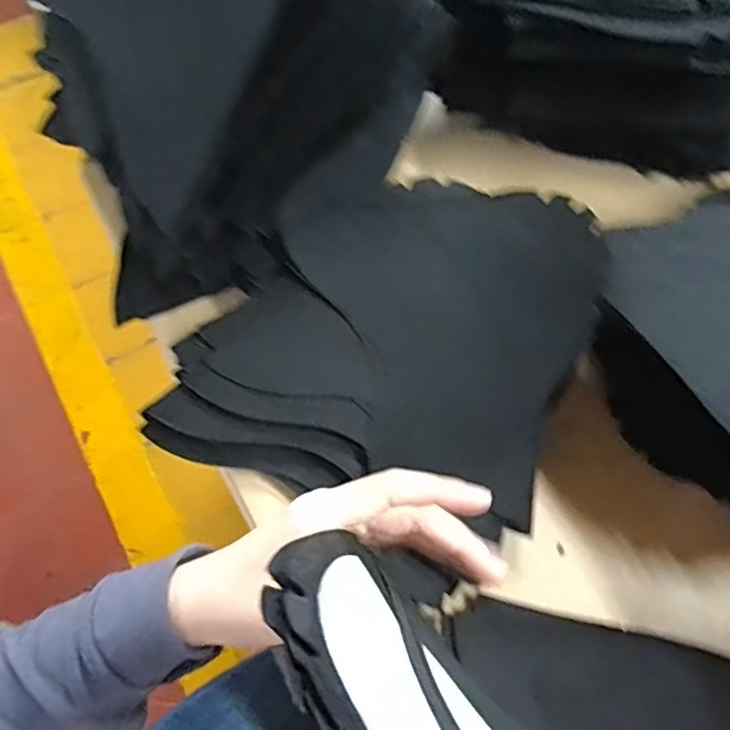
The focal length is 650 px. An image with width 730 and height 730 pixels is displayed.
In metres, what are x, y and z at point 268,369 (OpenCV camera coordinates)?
(-0.070, 0.004, 0.485)

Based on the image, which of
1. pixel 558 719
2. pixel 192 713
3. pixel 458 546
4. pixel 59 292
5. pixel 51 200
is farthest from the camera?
pixel 51 200

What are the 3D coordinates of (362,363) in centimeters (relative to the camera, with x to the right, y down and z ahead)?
(-0.1, -0.1, 48.6)

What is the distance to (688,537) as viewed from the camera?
47.2cm

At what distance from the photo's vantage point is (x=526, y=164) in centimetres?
60.5

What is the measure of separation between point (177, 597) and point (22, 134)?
4.831ft

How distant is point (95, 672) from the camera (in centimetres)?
31.1

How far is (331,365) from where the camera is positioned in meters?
0.484

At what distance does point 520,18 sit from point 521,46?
1.8 centimetres

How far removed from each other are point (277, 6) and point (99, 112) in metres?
0.147

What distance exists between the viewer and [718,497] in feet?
1.561

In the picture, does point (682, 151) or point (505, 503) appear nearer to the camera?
point (505, 503)

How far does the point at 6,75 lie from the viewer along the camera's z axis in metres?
1.479

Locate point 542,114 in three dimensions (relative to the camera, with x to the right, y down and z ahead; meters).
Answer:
(0.146, -0.204, 0.539)

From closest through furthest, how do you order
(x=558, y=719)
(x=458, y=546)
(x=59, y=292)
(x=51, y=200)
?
1. (x=458, y=546)
2. (x=558, y=719)
3. (x=59, y=292)
4. (x=51, y=200)

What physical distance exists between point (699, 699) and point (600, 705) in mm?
69

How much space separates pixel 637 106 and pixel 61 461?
1.238m

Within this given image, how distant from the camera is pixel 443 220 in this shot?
505mm

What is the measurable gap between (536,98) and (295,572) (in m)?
0.443

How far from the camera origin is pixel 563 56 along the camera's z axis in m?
0.478

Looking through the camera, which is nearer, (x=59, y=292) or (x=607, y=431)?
(x=607, y=431)

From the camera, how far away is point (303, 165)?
481 millimetres

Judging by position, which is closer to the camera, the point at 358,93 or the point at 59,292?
the point at 358,93
